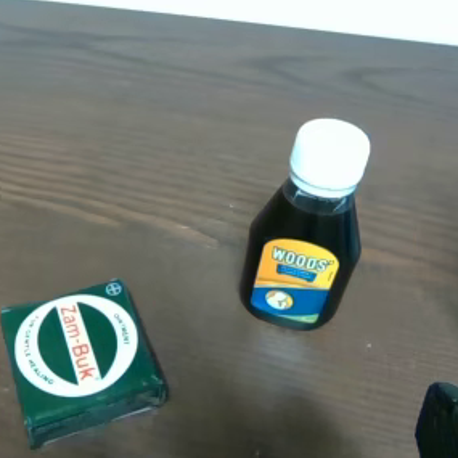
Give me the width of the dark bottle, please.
1.8 inches.

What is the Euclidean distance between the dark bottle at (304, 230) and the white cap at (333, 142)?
1.7 inches.

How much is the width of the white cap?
1.2 inches.

